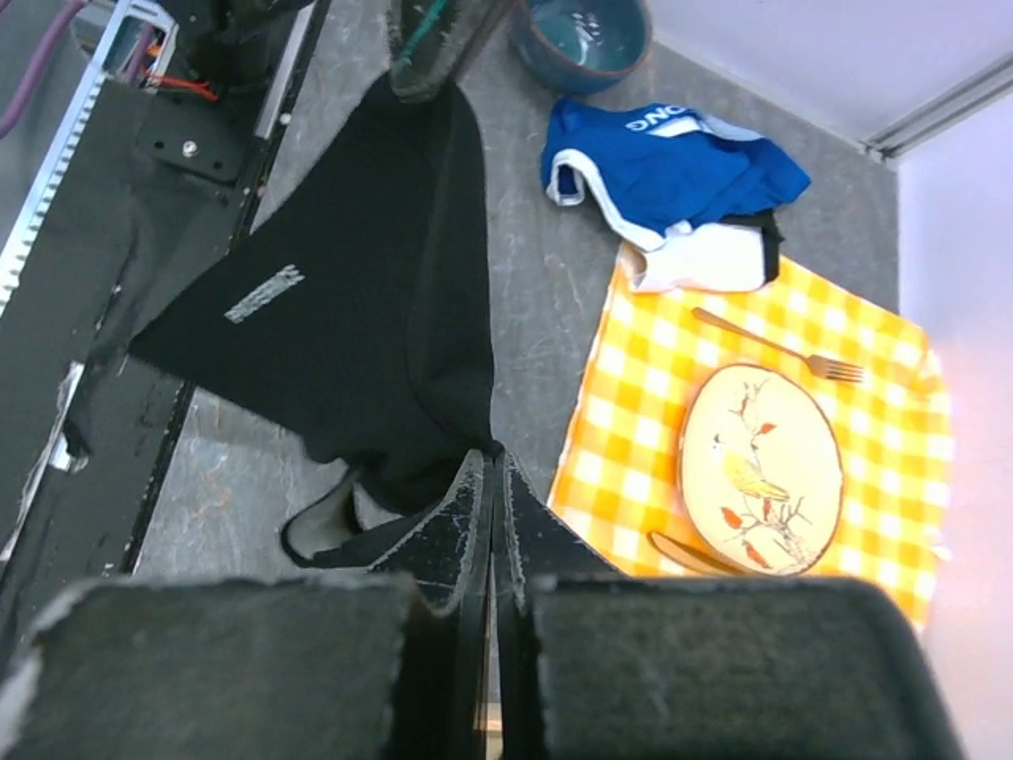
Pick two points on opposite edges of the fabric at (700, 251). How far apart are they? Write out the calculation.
True size ≈ 6.6 cm
Endpoints: (697, 228), (706, 291)
Apparent size = √((706 − 697)² + (291 − 228)²) = 64 px
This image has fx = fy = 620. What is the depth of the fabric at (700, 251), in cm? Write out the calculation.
Depth = focal length × true size / apparent size = 620 × 6.6 / 64 = 63.9 cm
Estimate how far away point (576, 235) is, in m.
0.58
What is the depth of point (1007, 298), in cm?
65.2
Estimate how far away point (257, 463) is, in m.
0.44
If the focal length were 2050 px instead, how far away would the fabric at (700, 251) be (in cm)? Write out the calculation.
Depth = focal length × true size / apparent size = 2050 × 6.6 / 64 = 211.4 cm
